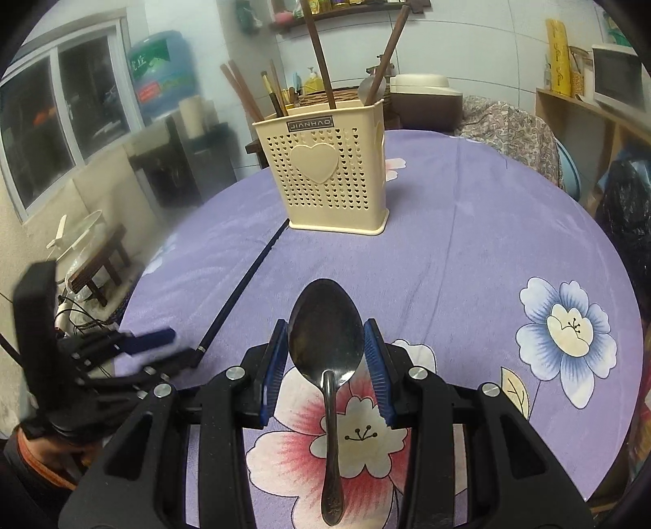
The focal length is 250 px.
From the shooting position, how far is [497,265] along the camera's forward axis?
0.227 metres

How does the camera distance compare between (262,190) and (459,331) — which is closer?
(459,331)

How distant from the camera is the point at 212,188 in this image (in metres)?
0.992

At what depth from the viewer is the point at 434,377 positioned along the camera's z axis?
0.072 metres

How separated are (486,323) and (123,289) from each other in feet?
2.599

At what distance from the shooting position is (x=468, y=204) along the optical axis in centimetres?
31.4

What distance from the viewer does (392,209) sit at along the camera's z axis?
1.105 ft

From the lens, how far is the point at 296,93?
106.0cm

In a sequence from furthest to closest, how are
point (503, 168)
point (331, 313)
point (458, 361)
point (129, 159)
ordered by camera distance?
point (129, 159), point (503, 168), point (458, 361), point (331, 313)

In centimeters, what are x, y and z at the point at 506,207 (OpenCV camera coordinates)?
(26.6, -8.2, 29.4)

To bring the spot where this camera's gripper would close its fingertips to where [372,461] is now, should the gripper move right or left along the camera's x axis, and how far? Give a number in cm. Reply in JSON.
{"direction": "right", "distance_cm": 3.0}

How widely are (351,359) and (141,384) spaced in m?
0.140

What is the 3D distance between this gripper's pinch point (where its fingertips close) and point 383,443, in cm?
9.6

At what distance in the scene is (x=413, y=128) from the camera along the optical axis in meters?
0.682

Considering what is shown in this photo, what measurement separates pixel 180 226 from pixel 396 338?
446 mm

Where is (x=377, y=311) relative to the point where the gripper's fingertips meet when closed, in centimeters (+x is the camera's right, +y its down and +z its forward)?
(4.5, 0.8, 9.2)

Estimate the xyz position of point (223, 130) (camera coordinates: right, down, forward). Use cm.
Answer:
(-42.7, -54.6, 87.1)

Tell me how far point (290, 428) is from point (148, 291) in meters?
0.296

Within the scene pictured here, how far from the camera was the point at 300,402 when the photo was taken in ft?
0.557

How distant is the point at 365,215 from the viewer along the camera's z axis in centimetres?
29.0

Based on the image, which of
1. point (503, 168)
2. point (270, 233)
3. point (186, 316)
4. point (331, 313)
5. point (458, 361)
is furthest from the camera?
point (503, 168)

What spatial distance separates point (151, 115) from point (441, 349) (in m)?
1.224

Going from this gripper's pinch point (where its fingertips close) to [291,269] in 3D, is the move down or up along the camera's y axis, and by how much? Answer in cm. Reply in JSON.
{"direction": "up", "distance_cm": 2.8}

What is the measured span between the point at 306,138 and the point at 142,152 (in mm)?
1033

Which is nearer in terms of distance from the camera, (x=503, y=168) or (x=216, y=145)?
(x=503, y=168)

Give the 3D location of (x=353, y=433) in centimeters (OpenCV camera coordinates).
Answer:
(1.9, 12.0, 14.6)

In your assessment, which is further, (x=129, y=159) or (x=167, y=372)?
(x=129, y=159)
